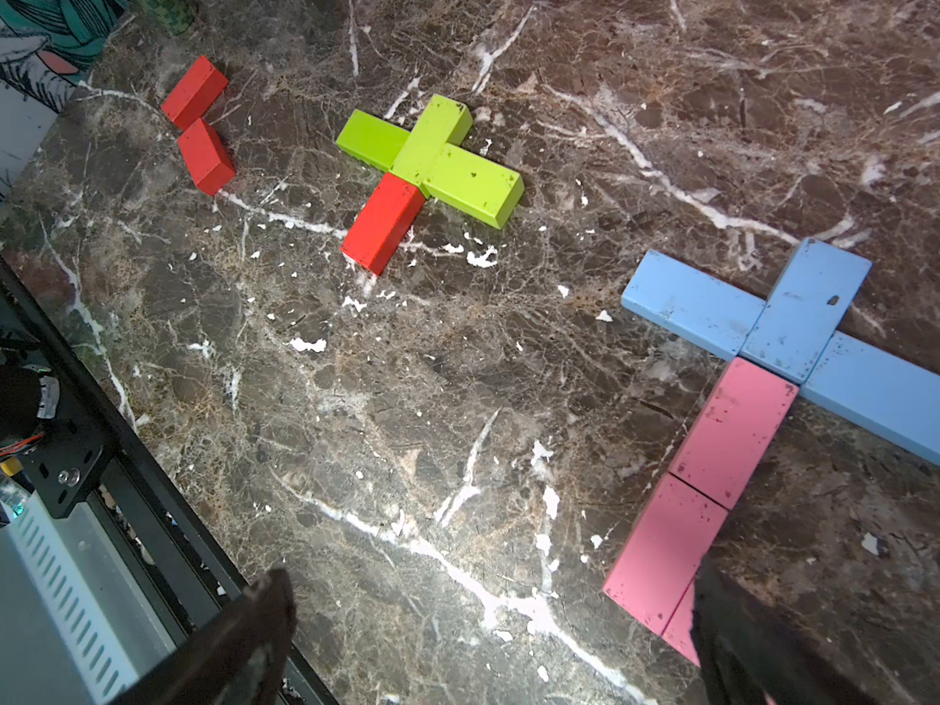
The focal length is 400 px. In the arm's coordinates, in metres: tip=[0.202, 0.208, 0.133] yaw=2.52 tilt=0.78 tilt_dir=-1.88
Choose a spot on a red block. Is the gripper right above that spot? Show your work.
Red block: pixel (383, 222)
Spot straight below the gripper: (558, 528)
Offset right in the picture ~ -0.108 m
Offset up in the picture ~ 0.176 m
Picture right, in the arm's axes = (cos(yaw), sin(yaw)) = (cos(2.52), sin(2.52)) = (-0.813, 0.582)
Picture up, in the arm's axes = (-sin(yaw), cos(yaw)) = (-0.582, -0.813)
Move = offset right * picture right + offset up * picture up = -0.108 * (-0.813, 0.582) + 0.176 * (-0.582, -0.813) = (-0.015, -0.206) m
Goal = tip + move = (0.202, 0.208) + (-0.015, -0.206) = (0.187, 0.002) m
Length of the move = sqrt((-0.015)**2 + (-0.206)**2) = 0.207 m
Lined up (within 0.02 m)? 0.207 >= 0.02, so no
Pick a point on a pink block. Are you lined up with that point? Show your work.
Pink block: pixel (728, 438)
Spot straight below the gripper: (558, 528)
Offset right in the picture ~ 0.081 m
Offset up in the picture ~ 0.041 m
Picture right, in the arm's axes = (cos(yaw), sin(yaw)) = (cos(2.52), sin(2.52)) = (-0.813, 0.582)
Picture up, in the arm's axes = (-sin(yaw), cos(yaw)) = (-0.582, -0.813)
Move = offset right * picture right + offset up * picture up = 0.081 * (-0.813, 0.582) + 0.041 * (-0.582, -0.813) = (-0.090, 0.014) m
Goal = tip + move = (0.202, 0.208) + (-0.090, 0.014) = (0.112, 0.222) m
Length of the move = sqrt((-0.090)**2 + 0.014**2) = 0.091 m
Lined up (within 0.02 m)? 0.091 >= 0.02, so no
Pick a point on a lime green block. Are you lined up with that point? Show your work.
Lime green block: pixel (477, 185)
Spot straight below the gripper: (558, 528)
Offset right in the picture ~ -0.041 m
Offset up in the picture ~ 0.188 m
Picture right, in the arm's axes = (cos(yaw), sin(yaw)) = (cos(2.52), sin(2.52)) = (-0.813, 0.582)
Picture up, in the arm's axes = (-sin(yaw), cos(yaw)) = (-0.582, -0.813)
Move = offset right * picture right + offset up * picture up = -0.041 * (-0.813, 0.582) + 0.188 * (-0.582, -0.813) = (-0.076, -0.177) m
Goal = tip + move = (0.202, 0.208) + (-0.076, -0.177) = (0.126, 0.031) m
Length of the move = sqrt((-0.076)**2 + (-0.177)**2) = 0.193 m
Lined up (within 0.02 m)? 0.193 >= 0.02, so no
